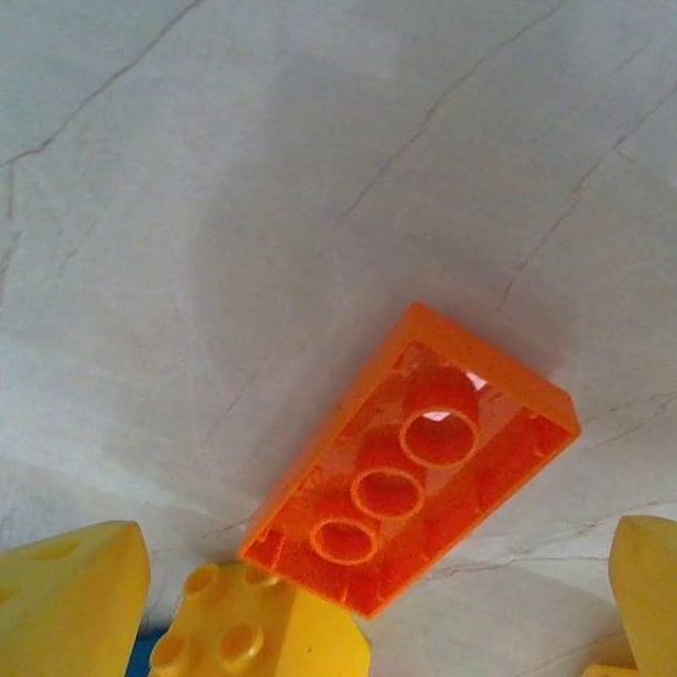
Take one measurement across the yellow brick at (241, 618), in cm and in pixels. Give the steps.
Physical span ≈ 4.1 cm
Edge pixels: (174, 618), (352, 618)
Apparent span = 352 - 174 = 178 px
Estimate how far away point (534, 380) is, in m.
0.090
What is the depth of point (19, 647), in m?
0.062
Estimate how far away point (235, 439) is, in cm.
11.4
